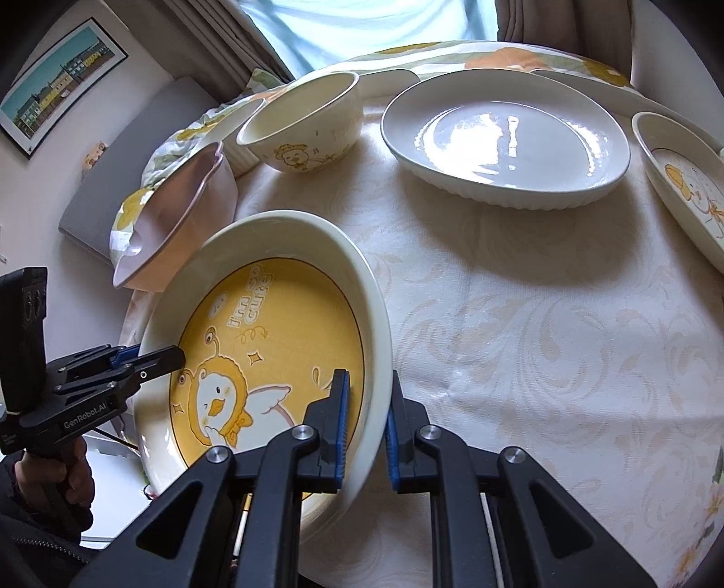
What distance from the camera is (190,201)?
0.251 metres

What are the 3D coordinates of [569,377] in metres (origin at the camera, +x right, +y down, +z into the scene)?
(0.091, 0.031, 0.095)

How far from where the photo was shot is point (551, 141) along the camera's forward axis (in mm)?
144

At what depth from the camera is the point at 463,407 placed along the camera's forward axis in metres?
0.109

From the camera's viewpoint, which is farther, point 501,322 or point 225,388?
point 225,388

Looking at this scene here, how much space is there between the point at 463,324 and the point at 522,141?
0.151 meters

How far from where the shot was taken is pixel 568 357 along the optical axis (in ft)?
0.322

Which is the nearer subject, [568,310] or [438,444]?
[438,444]

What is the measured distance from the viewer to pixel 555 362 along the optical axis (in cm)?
10.0

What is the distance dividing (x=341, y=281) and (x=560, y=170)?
16.2 cm

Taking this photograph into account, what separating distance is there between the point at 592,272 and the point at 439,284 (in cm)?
8.5

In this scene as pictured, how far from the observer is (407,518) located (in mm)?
95

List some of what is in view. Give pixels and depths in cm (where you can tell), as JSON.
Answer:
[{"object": "small duck plate", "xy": [683, 181]}, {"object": "white oval dish", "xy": [507, 136], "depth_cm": 16.0}]

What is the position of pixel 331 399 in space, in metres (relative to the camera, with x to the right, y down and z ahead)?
(-0.012, 0.034, 0.099)

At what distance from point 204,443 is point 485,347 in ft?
0.559

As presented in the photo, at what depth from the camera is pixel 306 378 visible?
5.19 inches

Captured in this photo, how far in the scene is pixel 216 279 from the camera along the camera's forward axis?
18.0cm

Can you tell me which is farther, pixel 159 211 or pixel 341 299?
pixel 159 211
